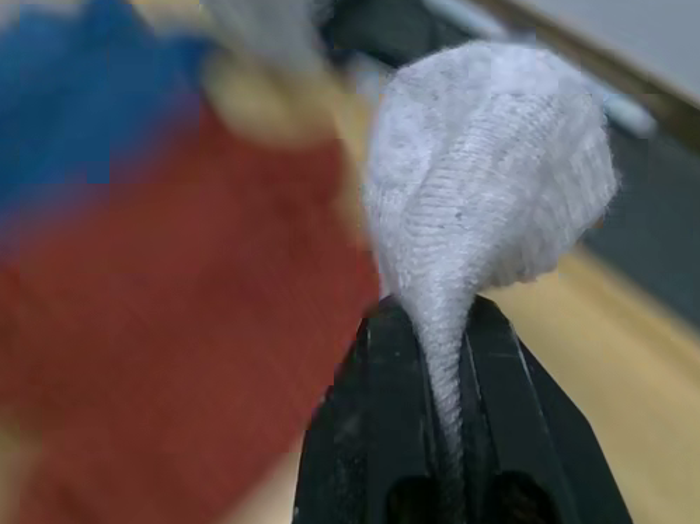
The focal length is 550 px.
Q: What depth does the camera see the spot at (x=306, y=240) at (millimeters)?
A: 232
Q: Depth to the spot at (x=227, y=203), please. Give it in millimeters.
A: 244
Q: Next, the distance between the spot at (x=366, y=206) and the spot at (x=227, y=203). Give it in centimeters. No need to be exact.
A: 16
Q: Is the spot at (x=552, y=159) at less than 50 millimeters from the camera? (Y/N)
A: N
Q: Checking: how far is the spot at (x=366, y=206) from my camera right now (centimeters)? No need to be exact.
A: 10
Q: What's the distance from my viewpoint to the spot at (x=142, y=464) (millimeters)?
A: 198
